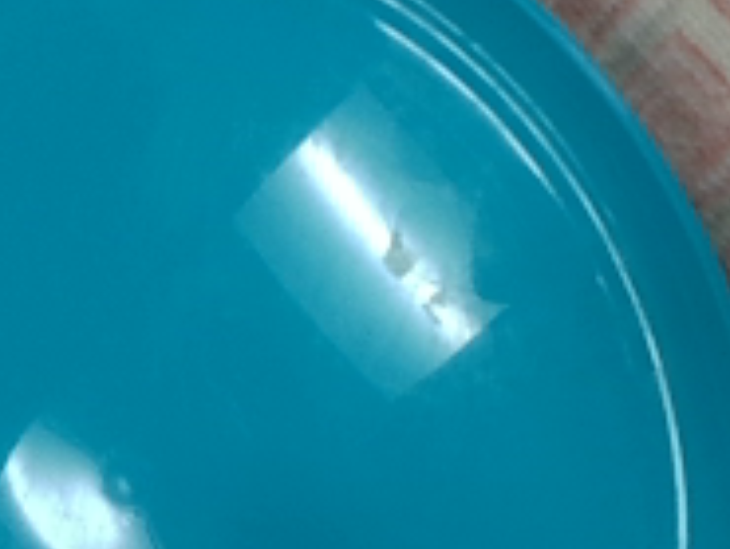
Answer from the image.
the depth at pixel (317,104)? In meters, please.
Around 0.154 meters.
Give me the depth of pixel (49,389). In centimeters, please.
Around 17.6 centimeters.
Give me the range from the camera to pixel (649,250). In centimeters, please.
Around 13.5 centimeters.
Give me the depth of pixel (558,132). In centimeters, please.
Around 13.9 centimeters.
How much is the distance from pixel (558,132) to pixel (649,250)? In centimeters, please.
Around 1.7 centimeters.
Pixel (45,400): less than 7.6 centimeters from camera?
No.
